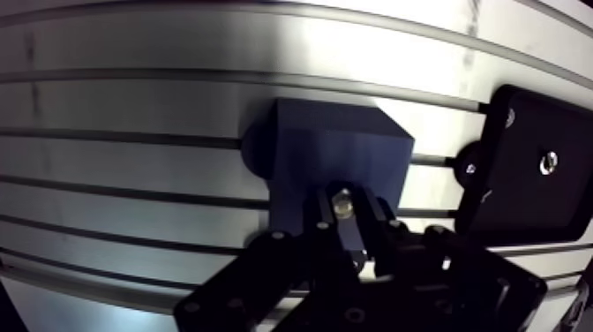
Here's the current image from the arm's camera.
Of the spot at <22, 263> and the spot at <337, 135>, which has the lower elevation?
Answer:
spot at <22, 263>
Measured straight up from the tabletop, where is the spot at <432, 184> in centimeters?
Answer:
0.0
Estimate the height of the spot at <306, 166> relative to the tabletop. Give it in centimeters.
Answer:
6.8
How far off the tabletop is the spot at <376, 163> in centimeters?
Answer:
6.8
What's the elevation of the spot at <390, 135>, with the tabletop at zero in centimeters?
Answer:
6.6
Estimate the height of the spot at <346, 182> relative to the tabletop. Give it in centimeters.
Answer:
6.9
